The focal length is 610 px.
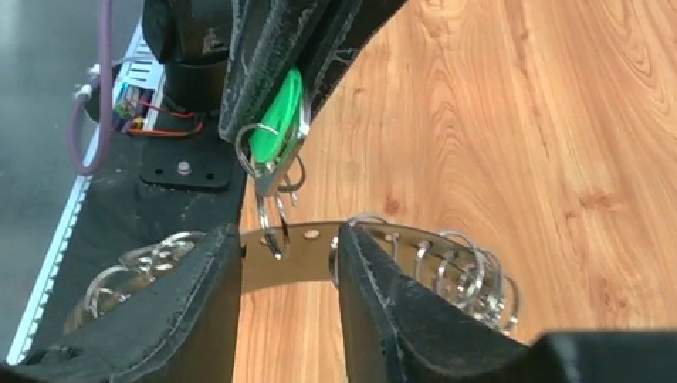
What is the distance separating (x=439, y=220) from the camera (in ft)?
1.567

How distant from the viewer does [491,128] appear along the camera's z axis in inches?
21.43

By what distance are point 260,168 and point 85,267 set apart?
32.9 cm

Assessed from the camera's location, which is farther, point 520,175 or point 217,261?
point 520,175

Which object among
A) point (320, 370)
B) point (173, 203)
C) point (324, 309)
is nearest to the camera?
point (320, 370)

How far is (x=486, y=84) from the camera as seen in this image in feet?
1.906

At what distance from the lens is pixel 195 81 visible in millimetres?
471

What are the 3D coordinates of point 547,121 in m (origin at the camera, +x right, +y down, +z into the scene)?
(0.186, -0.063, 0.558)

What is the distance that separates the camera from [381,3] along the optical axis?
11.7 cm

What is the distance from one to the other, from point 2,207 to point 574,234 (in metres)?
0.435

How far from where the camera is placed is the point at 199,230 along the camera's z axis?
17.54 inches

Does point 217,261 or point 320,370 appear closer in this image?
point 217,261

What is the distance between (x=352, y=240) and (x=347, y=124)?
407 millimetres

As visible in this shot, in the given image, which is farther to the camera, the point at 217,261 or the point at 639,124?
the point at 639,124

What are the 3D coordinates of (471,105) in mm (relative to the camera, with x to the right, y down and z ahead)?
(120, -78, 561)

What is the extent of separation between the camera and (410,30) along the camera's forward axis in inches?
24.39

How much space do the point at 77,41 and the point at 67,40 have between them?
0.40 inches

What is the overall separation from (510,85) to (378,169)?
0.171 m

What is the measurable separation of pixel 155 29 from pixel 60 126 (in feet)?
0.453

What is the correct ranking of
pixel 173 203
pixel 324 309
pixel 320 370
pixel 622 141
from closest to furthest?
pixel 320 370
pixel 324 309
pixel 173 203
pixel 622 141

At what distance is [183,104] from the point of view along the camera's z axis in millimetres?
494

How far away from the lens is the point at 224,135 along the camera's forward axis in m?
0.143

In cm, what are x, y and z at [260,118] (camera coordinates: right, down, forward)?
(-1.8, -1.7, 13.6)
